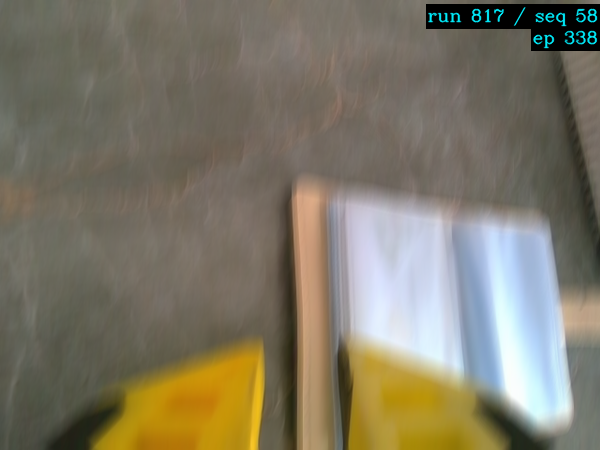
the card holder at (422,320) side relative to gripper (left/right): right
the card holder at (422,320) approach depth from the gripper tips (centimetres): 4.5
